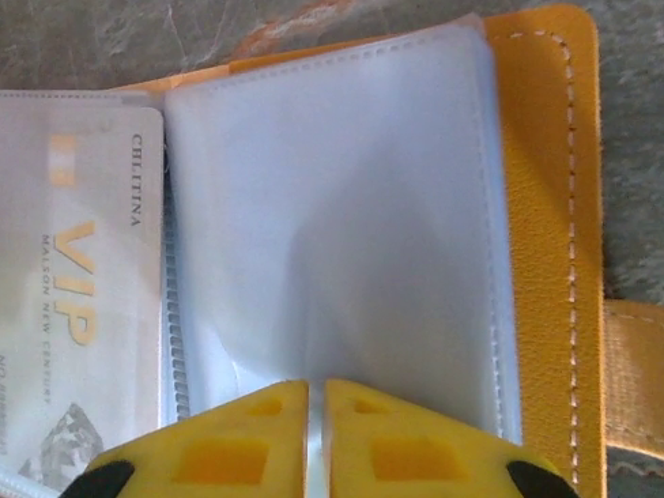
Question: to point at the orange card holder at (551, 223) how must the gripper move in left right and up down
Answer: right: 0.032 m / up: 0.038 m

